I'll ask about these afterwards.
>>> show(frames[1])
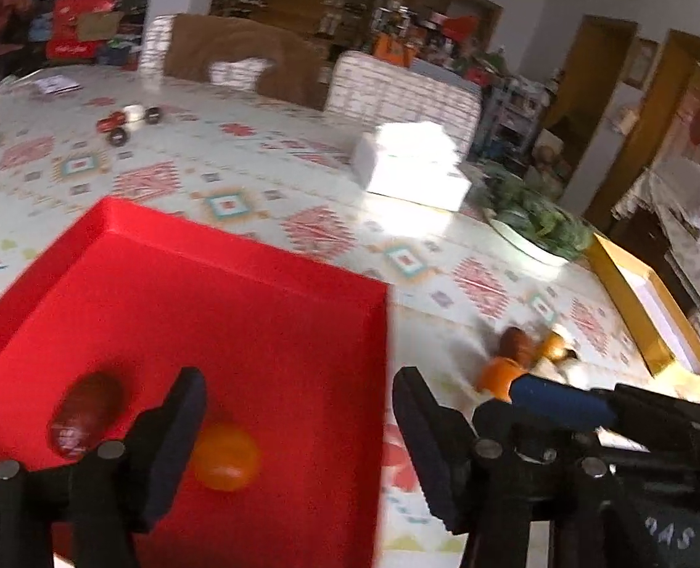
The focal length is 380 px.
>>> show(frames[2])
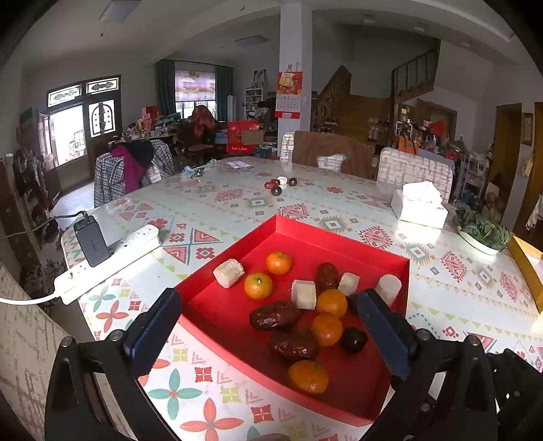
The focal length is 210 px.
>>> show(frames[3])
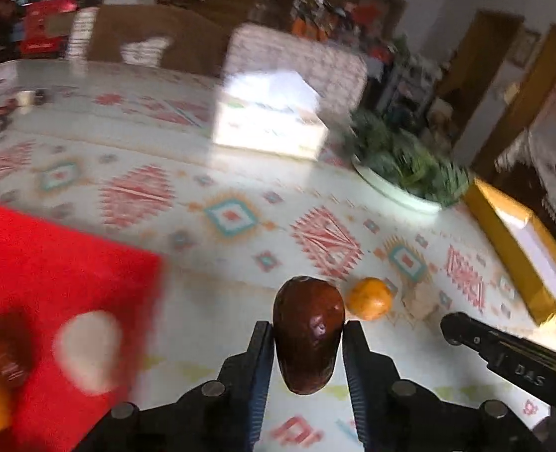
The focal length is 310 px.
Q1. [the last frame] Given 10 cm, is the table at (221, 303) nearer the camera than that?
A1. no

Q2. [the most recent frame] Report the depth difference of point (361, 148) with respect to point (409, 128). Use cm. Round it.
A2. -301

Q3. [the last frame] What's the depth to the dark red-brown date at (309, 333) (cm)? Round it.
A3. 10

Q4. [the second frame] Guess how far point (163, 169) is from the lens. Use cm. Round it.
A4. 100

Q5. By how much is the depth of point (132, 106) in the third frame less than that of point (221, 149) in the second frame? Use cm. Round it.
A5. 292

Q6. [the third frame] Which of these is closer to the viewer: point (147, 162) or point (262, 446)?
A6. point (262, 446)

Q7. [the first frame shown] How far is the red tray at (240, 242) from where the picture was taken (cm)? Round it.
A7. 26

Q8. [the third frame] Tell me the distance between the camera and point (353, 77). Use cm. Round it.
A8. 82

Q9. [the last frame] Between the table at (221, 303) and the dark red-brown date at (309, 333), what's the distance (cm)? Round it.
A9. 11

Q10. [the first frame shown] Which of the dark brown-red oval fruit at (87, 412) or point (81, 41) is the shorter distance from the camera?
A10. dark brown-red oval fruit at (87, 412)

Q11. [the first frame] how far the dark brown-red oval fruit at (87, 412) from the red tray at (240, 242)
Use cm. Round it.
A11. 16

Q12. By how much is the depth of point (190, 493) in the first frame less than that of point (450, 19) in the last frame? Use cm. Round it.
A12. 294

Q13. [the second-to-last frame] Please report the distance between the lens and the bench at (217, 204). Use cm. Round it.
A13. 48

